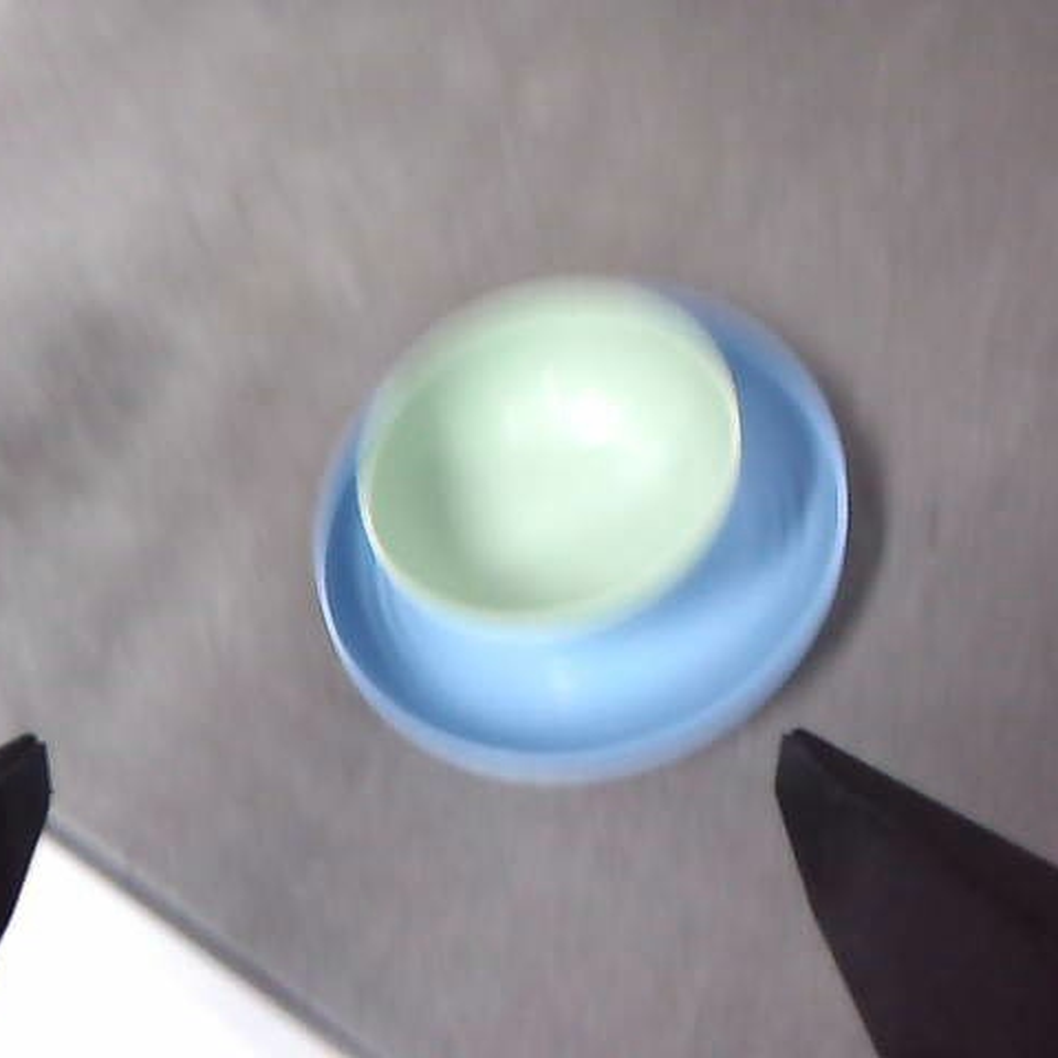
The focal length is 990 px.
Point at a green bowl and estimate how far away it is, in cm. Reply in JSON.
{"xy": [554, 446], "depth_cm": 39.9}
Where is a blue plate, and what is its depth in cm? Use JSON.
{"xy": [622, 699], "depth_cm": 35.5}
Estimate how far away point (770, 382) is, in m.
0.365
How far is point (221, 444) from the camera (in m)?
0.476
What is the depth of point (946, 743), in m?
0.314
